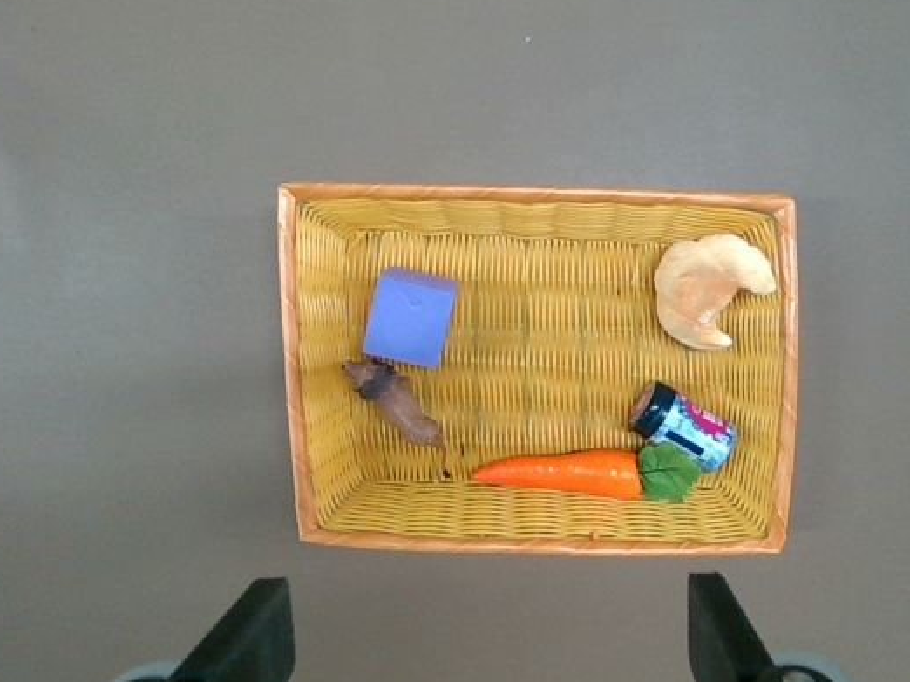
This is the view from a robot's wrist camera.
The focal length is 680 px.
> Give me the in-plane correction for aiming the gripper at the yellow basket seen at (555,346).
1. right by 3.0 cm and up by 0.6 cm
2. left by 3.0 cm and up by 0.6 cm
1
> What is the remaining forward travel for the fingers to reach the yellow basket?
1. 41.8 cm
2. 78.3 cm
3. 146.4 cm
1
